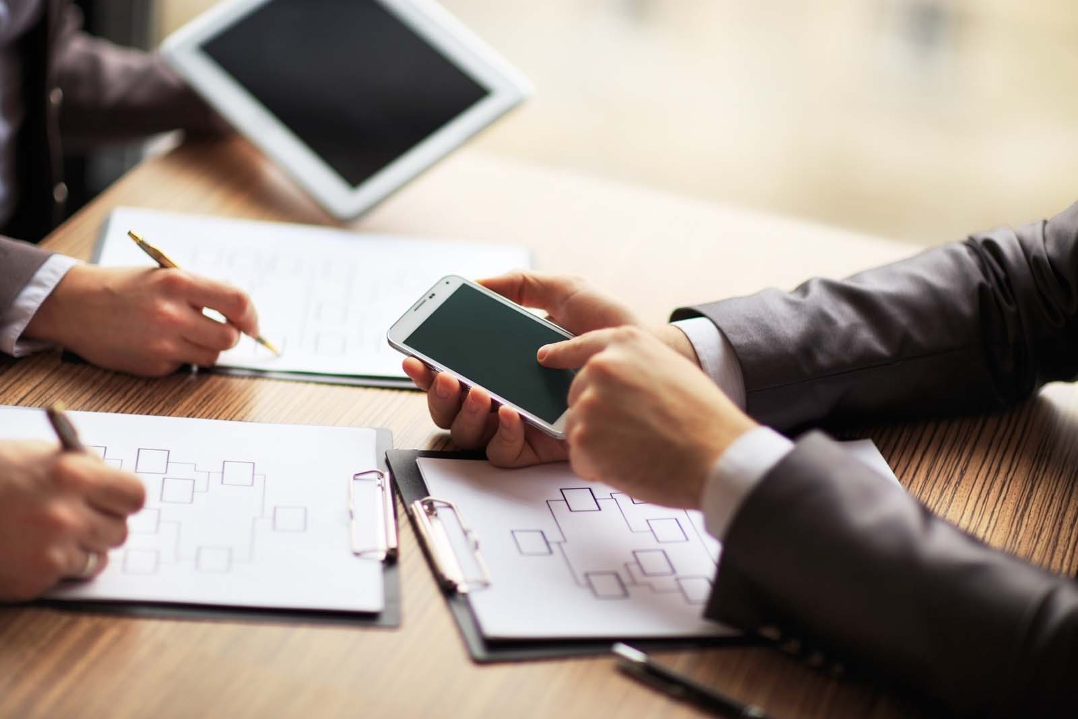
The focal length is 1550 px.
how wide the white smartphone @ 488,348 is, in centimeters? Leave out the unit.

6

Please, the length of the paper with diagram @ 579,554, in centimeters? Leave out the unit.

27

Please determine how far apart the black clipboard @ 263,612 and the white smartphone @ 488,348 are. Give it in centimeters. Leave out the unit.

24

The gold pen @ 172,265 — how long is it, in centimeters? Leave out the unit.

13

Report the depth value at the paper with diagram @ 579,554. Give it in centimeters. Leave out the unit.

93

